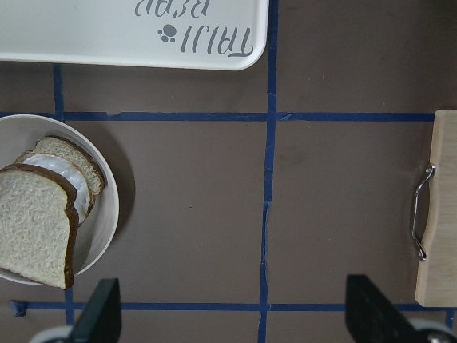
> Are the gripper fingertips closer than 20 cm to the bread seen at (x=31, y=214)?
No
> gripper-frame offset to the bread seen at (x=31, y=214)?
19.8 cm to the left, 3.7 cm down, 23.8 cm forward
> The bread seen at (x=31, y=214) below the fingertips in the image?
No
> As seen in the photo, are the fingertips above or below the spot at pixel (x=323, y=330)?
Above
